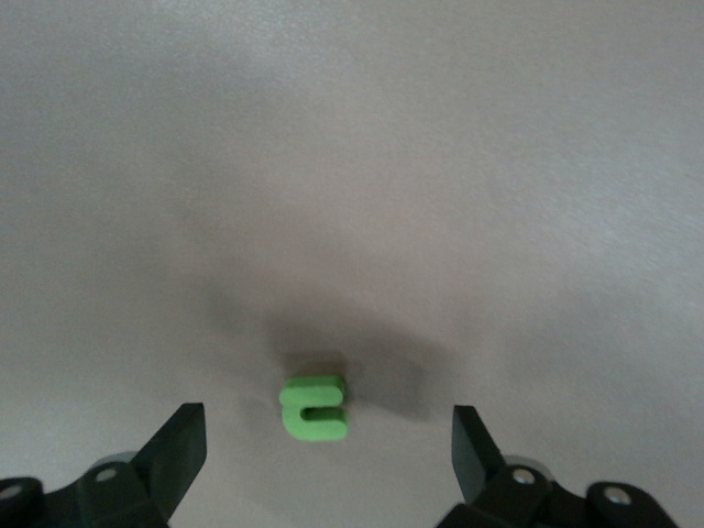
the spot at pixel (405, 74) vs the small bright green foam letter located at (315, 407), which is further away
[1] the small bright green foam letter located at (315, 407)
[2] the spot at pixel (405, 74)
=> [1] the small bright green foam letter located at (315, 407)
